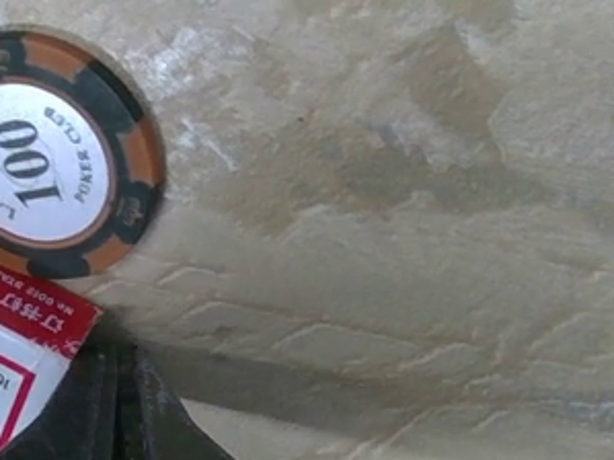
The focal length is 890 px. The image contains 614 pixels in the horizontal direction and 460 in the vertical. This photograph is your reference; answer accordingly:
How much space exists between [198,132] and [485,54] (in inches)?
1.52

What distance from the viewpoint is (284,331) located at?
5.50 inches

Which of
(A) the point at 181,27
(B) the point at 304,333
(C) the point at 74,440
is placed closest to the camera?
(C) the point at 74,440

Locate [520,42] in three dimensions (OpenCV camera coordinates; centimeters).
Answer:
(2.4, -2.2, 11.4)

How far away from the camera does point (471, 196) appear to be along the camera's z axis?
12.4 centimetres

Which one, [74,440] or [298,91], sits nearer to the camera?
[74,440]

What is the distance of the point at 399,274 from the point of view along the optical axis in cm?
13.1

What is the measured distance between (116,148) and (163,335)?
0.03 m

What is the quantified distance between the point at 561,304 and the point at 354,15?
0.05 metres

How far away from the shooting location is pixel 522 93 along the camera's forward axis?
11.7 cm

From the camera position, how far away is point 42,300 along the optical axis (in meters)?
0.14

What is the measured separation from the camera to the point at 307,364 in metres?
0.14

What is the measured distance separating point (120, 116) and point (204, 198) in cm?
1.8

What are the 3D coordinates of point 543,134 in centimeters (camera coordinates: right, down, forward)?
(2.8, -1.2, 11.9)

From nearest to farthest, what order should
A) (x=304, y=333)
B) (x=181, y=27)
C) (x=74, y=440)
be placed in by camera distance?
1. (x=74, y=440)
2. (x=181, y=27)
3. (x=304, y=333)

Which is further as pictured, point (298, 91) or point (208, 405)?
point (208, 405)

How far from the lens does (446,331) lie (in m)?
0.14

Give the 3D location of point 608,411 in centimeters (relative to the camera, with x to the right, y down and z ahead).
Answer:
(4.2, 2.6, 13.7)

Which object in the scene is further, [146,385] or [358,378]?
[358,378]

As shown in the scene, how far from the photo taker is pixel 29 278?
139 millimetres

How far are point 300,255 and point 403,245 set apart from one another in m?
0.01

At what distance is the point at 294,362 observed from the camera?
14.2 cm

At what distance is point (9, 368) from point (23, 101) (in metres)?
0.04
